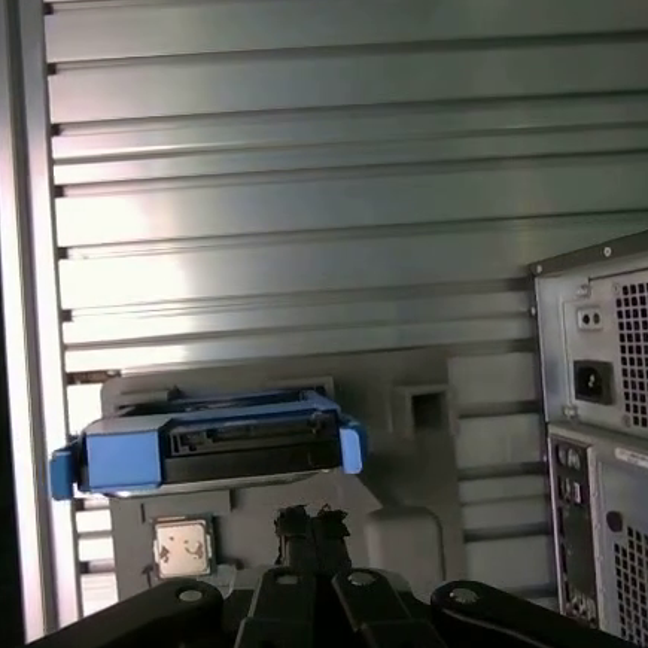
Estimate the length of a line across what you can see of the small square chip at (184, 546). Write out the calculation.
Actual size ≈ 3.6 cm
Endpoints: (153, 548), (214, 545)
Size in pixels = √((214 − 153)² + (548 − 545)²) = 61 px
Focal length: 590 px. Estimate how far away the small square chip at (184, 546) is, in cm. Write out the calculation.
Distance from the camera = focal length × actual size / size in pixels = 590 × 3.6 / 61 = 34.8 cm
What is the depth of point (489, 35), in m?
0.384
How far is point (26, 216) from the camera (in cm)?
37.4
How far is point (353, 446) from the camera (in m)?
0.209
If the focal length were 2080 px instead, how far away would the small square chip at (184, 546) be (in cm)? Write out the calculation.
Distance from the camera = focal length × actual size / size in pixels = 2080 × 3.6 / 61 = 122.8 cm
